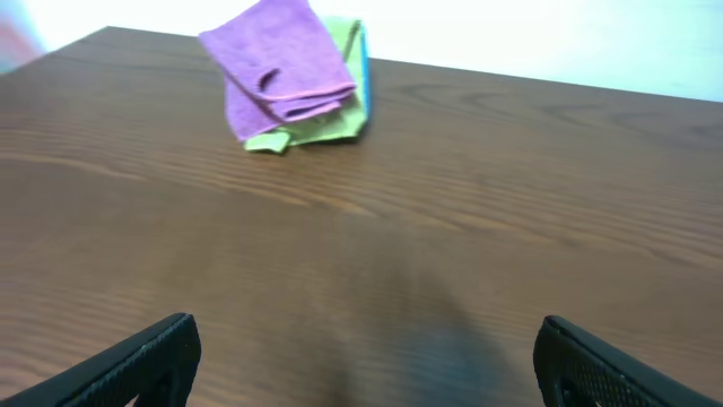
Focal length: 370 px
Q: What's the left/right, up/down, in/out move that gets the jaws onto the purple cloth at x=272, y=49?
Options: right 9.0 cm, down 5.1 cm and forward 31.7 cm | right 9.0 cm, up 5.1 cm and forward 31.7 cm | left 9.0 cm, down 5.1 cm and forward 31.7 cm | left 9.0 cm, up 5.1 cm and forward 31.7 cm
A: left 9.0 cm, up 5.1 cm and forward 31.7 cm
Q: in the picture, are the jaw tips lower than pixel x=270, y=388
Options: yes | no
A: no
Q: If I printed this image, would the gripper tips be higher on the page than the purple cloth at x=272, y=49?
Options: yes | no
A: no
